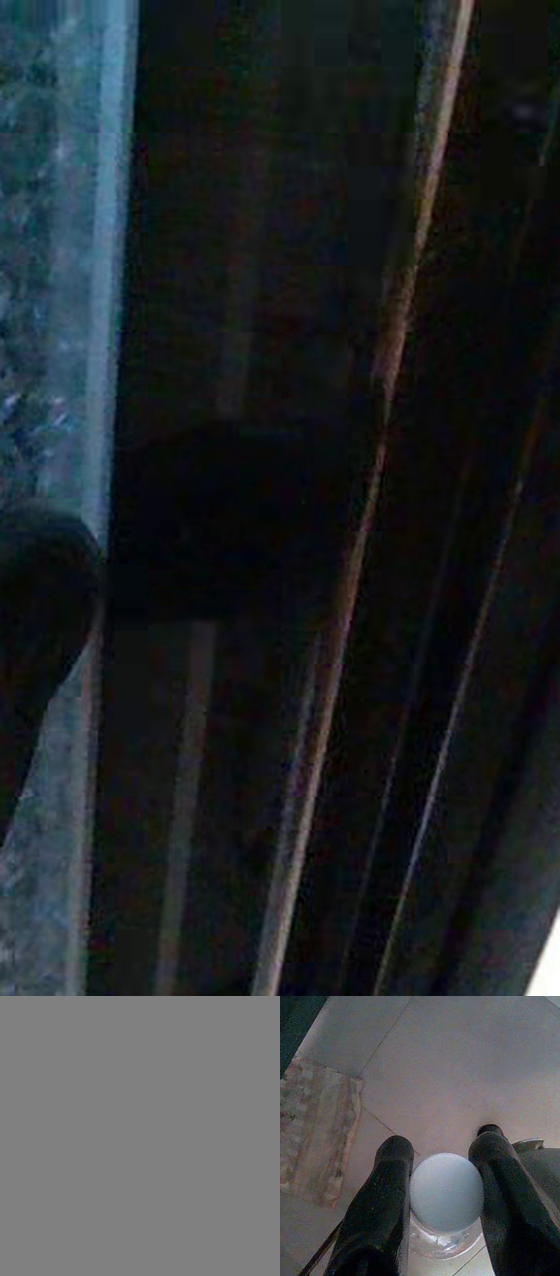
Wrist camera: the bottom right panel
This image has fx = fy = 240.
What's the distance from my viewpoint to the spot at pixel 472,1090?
58 cm.
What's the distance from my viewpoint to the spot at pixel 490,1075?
56 cm.
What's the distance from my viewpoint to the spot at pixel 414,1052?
60 cm.
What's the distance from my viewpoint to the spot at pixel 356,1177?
69 cm.
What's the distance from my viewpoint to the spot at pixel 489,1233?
8 cm.
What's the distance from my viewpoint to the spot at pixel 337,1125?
67 cm.
